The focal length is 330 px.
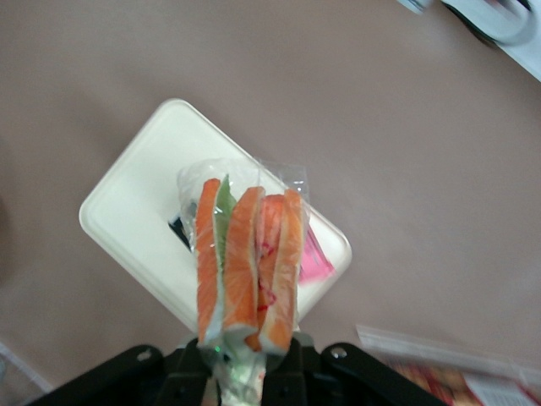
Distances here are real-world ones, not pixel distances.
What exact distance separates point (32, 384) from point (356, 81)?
0.718m

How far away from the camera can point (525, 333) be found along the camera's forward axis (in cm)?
48.0

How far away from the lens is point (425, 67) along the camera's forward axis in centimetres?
50.1

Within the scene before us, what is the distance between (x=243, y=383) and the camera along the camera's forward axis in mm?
107

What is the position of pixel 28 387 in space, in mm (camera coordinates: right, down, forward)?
(-403, 302, 531)

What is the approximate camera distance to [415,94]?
1.644 feet

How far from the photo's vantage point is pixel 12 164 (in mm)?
544

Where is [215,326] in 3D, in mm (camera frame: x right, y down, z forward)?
(-18, 39, 103)

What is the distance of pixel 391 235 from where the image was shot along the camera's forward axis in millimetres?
498

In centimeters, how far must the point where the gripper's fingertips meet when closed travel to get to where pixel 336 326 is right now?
38.6

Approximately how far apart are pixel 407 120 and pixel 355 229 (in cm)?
18.7

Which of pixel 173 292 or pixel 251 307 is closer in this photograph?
pixel 251 307

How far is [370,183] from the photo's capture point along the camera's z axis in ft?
1.650

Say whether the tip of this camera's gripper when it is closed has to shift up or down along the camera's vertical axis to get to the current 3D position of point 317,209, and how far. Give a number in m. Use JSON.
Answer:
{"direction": "up", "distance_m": 0.044}

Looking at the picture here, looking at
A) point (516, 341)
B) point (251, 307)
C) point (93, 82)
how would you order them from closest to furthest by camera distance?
point (251, 307), point (516, 341), point (93, 82)

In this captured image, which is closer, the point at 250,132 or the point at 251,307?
the point at 251,307

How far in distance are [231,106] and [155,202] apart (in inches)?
7.69

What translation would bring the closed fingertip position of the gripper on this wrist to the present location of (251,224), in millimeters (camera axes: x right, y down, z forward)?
(1, -45, -34)

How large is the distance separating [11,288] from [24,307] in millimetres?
39

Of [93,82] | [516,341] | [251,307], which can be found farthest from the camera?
[93,82]

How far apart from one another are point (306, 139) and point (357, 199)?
123 millimetres

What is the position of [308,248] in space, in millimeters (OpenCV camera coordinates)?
(51, 66, 479)

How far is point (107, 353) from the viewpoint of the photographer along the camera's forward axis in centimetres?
52.5

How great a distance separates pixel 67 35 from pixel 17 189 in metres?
0.274

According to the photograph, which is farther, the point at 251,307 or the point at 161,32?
the point at 161,32

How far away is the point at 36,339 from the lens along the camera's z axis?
533 mm

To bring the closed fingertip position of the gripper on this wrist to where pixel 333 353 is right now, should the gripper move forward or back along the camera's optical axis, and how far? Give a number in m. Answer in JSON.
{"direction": "back", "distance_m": 0.050}
